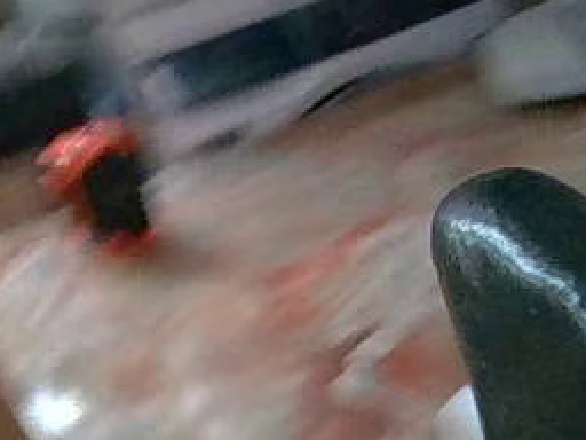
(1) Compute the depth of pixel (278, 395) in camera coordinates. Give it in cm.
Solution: 47.9 cm
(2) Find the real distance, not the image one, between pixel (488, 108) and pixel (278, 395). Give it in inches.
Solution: 19.1 in
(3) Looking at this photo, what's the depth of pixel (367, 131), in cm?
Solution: 90.4 cm
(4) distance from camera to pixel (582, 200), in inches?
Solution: 3.9 in
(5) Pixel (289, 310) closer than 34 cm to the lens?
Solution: no
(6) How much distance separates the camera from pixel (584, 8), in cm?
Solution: 88.9 cm
